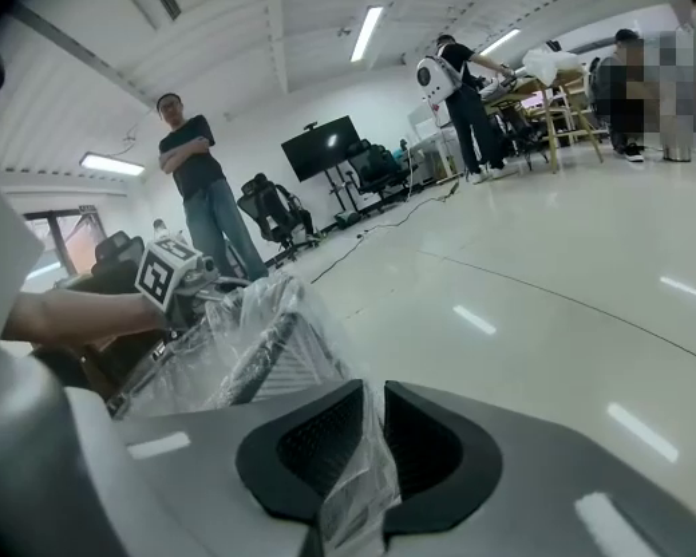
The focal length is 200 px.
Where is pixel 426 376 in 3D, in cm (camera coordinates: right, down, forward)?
(13.5, 17.4, 31.4)

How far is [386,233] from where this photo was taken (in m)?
1.46

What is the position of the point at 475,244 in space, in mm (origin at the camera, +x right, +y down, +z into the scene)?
(457, -129, 636)

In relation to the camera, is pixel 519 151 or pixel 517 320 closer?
pixel 517 320

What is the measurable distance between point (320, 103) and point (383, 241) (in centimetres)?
365.5

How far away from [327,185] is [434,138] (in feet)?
6.48

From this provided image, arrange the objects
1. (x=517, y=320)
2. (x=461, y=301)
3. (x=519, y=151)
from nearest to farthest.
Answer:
1. (x=517, y=320)
2. (x=461, y=301)
3. (x=519, y=151)

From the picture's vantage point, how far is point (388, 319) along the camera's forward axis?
1.708ft

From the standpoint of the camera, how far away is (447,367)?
0.31m

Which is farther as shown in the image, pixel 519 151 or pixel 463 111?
pixel 519 151

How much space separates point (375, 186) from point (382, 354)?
2784 millimetres

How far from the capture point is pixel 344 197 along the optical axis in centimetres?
353.5

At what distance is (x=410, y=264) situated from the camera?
763 millimetres

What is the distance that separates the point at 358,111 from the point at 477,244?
4069mm

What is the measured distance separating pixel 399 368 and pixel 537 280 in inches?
14.75

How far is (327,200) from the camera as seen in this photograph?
11.809ft

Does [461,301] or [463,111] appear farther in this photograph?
[463,111]

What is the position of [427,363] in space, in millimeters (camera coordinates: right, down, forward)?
(146, 160, 338)

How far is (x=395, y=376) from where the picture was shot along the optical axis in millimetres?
349

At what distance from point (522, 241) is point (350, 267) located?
835 mm

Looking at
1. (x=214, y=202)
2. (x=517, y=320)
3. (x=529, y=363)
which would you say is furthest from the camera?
(x=214, y=202)

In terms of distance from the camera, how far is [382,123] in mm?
3387

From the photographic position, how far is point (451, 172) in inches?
112.68
